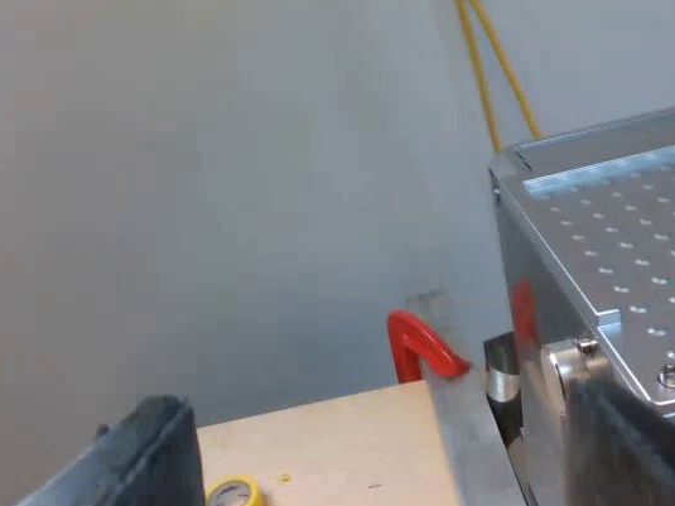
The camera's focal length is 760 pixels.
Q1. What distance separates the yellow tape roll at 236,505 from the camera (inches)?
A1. 27.2in.

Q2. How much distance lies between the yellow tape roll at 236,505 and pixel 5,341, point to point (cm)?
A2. 33.5cm.

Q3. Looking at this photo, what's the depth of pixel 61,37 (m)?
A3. 0.701m.

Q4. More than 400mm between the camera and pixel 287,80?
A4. Yes.

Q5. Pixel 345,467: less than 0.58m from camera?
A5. No.

